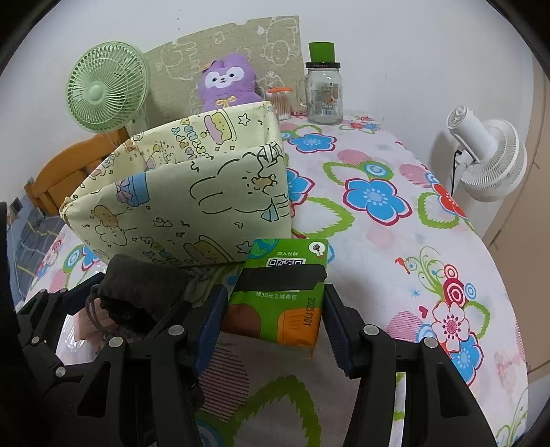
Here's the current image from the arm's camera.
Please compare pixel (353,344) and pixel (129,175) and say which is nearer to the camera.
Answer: pixel (353,344)
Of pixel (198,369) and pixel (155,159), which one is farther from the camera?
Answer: pixel (155,159)
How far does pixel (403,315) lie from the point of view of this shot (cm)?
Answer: 12.6 centimetres
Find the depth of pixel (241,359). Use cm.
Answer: 12.4 centimetres
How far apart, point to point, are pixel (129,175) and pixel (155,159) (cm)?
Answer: 4.4 centimetres
